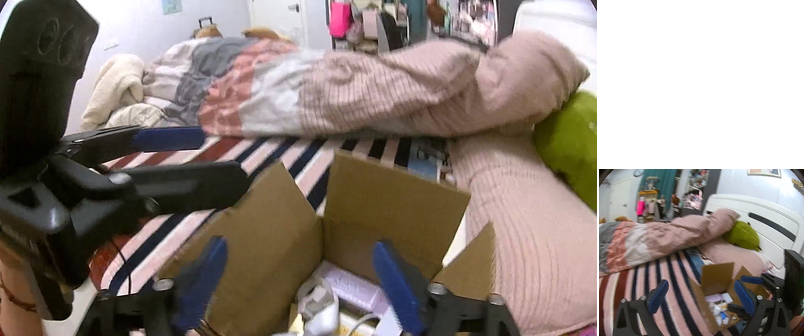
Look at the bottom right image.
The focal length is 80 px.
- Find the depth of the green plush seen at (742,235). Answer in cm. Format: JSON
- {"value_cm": 58.6}
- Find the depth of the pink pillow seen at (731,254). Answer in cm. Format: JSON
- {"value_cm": 52.8}
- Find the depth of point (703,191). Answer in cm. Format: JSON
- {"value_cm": 122.3}
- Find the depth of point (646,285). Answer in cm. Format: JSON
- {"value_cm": 30.2}
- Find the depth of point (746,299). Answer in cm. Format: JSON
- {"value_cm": 6.9}
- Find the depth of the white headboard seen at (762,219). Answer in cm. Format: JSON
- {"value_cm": 56.4}
